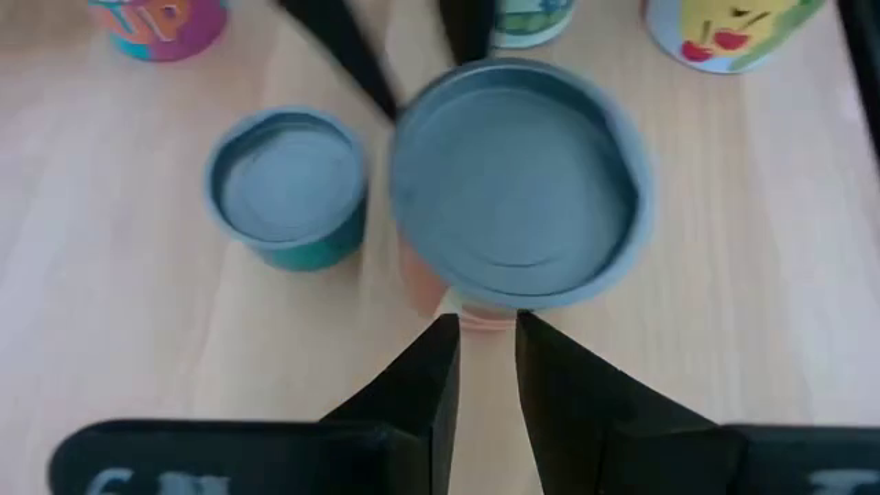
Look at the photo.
**If the camera image were mistakenly flipped horizontally, would the shorter teal can at pixel (x=285, y=178) appear to the right or left of the gripper?**
right

**Suppose a toy car drives from the shorter teal can at pixel (x=285, y=178) straight to the photo's left side. Does it have to cross the middle of the photo?**
no

**Pulling the pink can at pixel (x=162, y=29) toward the side edge of the photo it's closest to: left or right?**
left

**If you faced the camera, which of your ears, right or left, would be nearer to the pink can at pixel (x=162, y=29)?**
right

